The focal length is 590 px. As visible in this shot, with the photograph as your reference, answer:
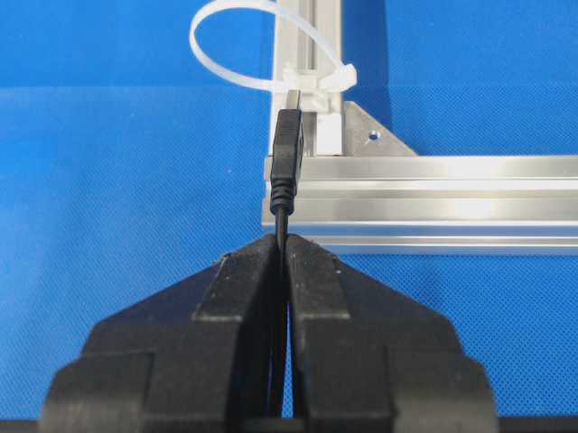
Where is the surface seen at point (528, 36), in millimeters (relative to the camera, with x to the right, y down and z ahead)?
(116, -90, 280)

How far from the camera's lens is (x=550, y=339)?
21.3 cm

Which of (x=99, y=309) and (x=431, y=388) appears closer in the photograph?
(x=431, y=388)

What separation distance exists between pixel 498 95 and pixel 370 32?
0.229 feet

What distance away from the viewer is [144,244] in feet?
0.80

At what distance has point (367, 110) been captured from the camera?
0.878 feet

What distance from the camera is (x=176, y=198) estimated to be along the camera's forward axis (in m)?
0.25

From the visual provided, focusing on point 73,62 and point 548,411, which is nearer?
point 548,411

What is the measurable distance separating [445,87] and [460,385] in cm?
22.5

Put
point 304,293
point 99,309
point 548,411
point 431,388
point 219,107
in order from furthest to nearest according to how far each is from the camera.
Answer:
point 219,107, point 99,309, point 548,411, point 304,293, point 431,388

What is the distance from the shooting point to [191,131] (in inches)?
10.60

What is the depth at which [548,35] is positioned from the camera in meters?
0.28

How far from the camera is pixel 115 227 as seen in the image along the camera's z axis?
249mm

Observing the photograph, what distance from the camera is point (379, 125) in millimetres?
236

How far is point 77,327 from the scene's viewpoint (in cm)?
23.0

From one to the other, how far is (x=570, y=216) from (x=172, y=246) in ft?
0.50

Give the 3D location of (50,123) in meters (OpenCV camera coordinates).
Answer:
(-0.111, -0.048, 0.278)

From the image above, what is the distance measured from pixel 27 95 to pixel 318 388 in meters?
0.27

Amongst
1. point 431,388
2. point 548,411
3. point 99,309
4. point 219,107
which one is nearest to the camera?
point 431,388

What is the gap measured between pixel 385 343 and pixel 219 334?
21mm

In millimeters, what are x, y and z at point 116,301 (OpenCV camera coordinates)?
(-68, 31, 234)

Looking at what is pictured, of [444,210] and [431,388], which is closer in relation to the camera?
[431,388]
